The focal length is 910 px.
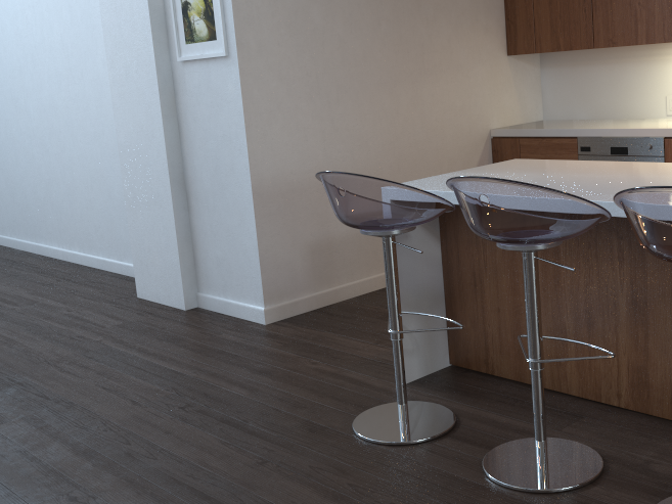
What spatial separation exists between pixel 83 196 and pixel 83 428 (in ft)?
11.6

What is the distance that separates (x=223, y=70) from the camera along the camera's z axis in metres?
4.91

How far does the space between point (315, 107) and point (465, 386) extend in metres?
2.03

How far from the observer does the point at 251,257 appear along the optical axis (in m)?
5.06

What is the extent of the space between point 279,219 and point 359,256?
0.65 meters

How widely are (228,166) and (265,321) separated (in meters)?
0.89

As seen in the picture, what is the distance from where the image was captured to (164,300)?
573 centimetres

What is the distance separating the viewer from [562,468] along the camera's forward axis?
2.99 meters

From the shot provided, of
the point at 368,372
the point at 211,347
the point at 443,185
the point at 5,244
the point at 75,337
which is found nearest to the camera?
the point at 443,185

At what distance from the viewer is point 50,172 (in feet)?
24.3

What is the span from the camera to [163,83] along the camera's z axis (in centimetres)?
529

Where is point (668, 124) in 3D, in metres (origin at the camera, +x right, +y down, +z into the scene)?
(2.01, -0.77, 5.38)

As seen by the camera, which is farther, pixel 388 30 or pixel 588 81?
pixel 588 81

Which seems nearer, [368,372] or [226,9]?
[368,372]

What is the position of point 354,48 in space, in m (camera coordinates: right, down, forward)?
(0.11, -1.20, 5.30)

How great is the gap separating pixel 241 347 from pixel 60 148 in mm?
3266

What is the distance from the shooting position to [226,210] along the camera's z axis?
5.16 metres

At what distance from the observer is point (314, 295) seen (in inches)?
207

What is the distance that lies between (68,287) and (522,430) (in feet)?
13.4

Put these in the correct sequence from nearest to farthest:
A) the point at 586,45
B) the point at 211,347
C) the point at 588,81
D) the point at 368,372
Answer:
the point at 368,372
the point at 211,347
the point at 586,45
the point at 588,81

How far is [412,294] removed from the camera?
391cm

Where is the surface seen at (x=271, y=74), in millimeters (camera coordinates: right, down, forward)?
(-352, -974, 4936)

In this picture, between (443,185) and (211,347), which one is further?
(211,347)
